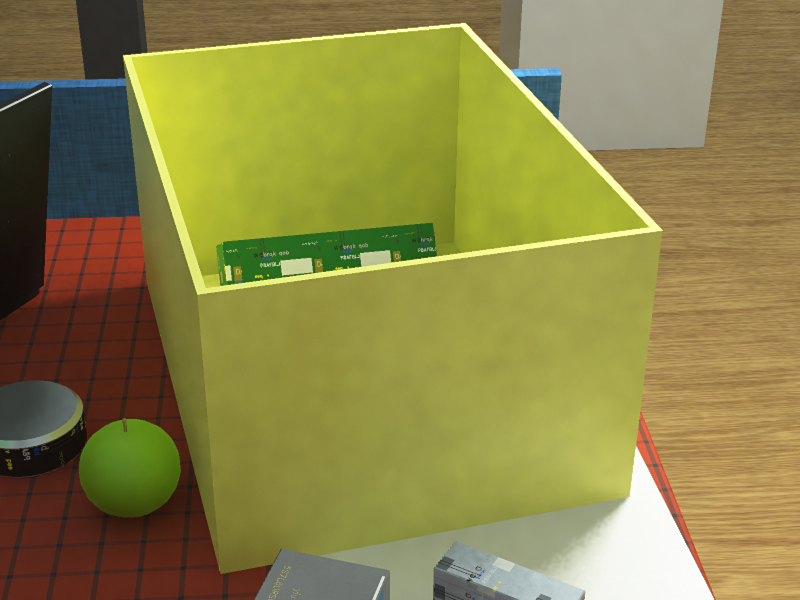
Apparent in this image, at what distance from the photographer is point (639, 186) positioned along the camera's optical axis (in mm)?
3157

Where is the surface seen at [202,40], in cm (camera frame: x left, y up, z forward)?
(57.8, 76.0, 395.5)

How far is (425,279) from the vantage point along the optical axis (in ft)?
2.743

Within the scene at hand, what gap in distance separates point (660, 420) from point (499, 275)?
5.208ft

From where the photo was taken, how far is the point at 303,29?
159.03 inches

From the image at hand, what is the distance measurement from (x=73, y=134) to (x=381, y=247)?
492 mm

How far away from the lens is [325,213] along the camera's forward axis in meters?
1.247

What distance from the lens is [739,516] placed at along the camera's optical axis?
2.153 m

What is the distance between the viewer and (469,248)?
125.7cm

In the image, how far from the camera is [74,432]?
3.292ft

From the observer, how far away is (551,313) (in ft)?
2.878

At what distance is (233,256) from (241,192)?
0.707ft

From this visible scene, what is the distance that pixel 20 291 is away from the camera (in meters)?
1.190

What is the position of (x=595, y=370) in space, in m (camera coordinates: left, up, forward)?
(-0.132, -0.048, 0.912)

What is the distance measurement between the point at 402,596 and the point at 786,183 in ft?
8.203

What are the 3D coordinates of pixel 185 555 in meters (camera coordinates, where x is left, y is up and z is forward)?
(0.147, -0.175, 0.927)

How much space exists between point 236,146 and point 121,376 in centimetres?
22.9

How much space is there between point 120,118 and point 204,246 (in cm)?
23.2
